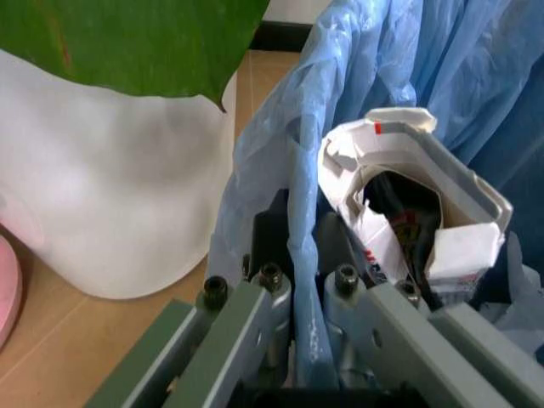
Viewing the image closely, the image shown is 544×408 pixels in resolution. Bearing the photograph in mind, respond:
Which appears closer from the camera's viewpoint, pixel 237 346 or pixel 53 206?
pixel 237 346

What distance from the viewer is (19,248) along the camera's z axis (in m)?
0.445

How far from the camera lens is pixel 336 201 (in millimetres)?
121

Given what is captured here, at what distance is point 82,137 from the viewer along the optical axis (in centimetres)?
21.5

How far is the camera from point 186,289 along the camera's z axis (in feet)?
1.452

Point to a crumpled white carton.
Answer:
(408, 195)

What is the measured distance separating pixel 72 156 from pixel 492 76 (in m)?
0.306

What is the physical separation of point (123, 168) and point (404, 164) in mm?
231

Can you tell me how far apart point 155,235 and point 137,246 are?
2.6 cm

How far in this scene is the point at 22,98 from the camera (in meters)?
0.184

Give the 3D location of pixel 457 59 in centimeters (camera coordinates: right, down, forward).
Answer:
(12.1, -7.0, 17.7)

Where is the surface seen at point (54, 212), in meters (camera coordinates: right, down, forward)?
(-0.212, 0.005, 0.270)

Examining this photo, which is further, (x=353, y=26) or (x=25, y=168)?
(x=25, y=168)

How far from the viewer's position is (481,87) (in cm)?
17.5

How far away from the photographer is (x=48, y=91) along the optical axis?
185mm

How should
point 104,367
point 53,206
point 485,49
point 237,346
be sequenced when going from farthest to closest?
point 104,367 > point 53,206 > point 485,49 > point 237,346

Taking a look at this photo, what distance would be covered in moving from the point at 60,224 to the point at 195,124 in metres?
0.164

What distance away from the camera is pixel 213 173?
1.186 feet
